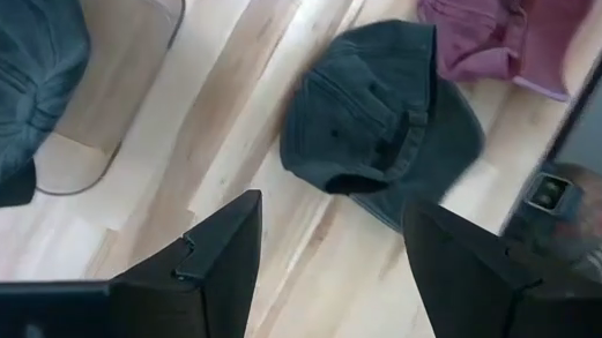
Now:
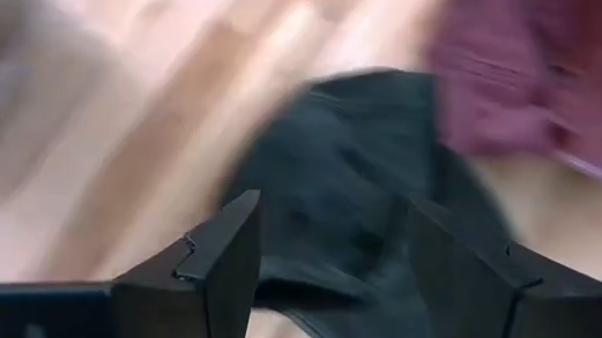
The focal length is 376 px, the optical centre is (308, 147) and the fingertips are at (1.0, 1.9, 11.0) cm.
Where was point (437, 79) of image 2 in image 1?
[429, 25]
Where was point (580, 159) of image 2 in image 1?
[525, 79]
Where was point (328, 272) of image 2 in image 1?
[362, 168]
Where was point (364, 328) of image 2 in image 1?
[388, 201]
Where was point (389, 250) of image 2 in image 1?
[403, 153]
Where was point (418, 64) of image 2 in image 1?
[416, 14]
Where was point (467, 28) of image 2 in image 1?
out of view
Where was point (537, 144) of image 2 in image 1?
[501, 74]
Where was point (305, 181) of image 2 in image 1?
[341, 108]
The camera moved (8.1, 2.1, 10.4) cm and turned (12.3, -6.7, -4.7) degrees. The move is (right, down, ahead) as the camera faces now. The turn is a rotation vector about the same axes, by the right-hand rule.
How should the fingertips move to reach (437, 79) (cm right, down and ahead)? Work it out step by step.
Same point in image 1: (429, 25)
Lens distortion: small
With the camera's turn undone = (429, 25) rotated by (-12.3, 6.7, 4.7) degrees = (480, 118)
Parallax in x = 480 - 437 = 43 px
Pixels from centre = 480 - 308 = 172 px
Depth = (focal length * move right - pixels from centre * move ahead) / parallax = (376 * 8.1 - 172 * 10.4) / 43 = (3045.6 - 1788.8) / 43 = 1256.8 / 43 = 29.2 cm
Right of the camera = (x - centre x) * depth / focal length = (437 - 308) * 29.2 / 376 = 10.0 cm
Down from the camera = (y - centre y) * depth / focal length = (79 - 147) * 29.2 / 376 = -5.3 cm
From the fingertips = (right, down, depth) - fingertips = (10.0, -5.3, 29.2) - (1.0, 1.9, 11.0) = (9.0, -7.2, 18.2) cm
Between the fingers? no
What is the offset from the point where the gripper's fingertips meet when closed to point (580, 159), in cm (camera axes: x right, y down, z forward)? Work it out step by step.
Same point in image 1: (525, 79)
Lens distortion: small, but the parallax is too slight for a reliable depth
Estimated depth: about 25.0 cm
Right of the camera: about 18.3 cm
Down from the camera: about 0.8 cm
From the fingertips = (right, down, depth) - fingertips = (18.3, 0.8, 25.0) - (1.0, 1.9, 11.0) = (17.3, -1.1, 14.0) cm
Between the fingers? no
